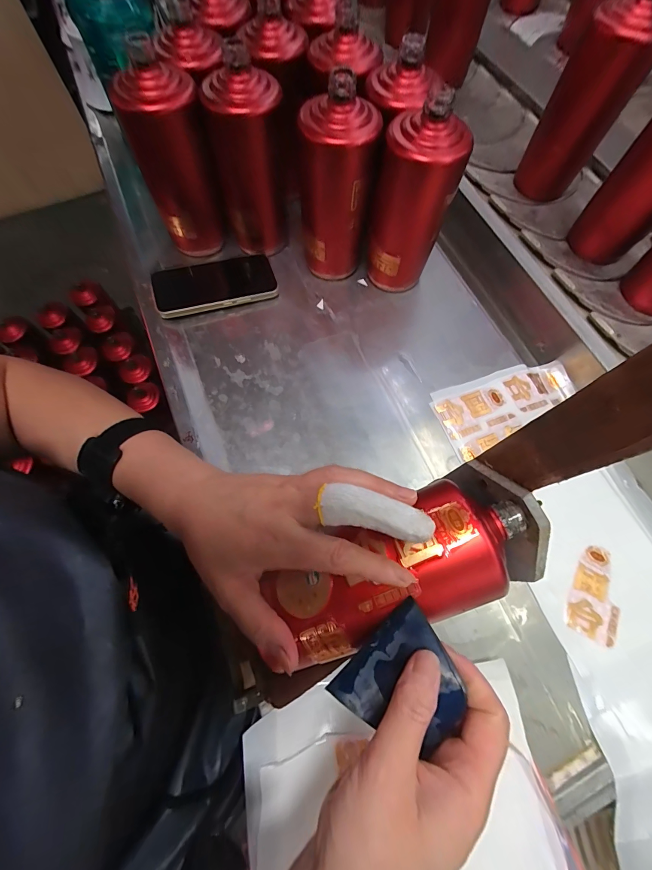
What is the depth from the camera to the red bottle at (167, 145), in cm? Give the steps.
Opposite edges: (129, 40), (219, 251)
True size across the line of sight ≈ 27.0 cm
Size in the image = √((219 − 129)² + (251 − 40)²) = 229 px
Focal length ≈ 340 px
Depth = focal length × true size / size in the image = 340 × 27.0 / 229 = 40.1 cm
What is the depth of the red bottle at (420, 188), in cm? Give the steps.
Opposite edges: (450, 87), (372, 283)
True size across the line of sight ≈ 24.1 cm
Size in the image = √((450 − 372)² + (283 − 87)²) = 211 px
Depth = focal length × true size / size in the image = 340 × 24.1 / 211 = 38.8 cm
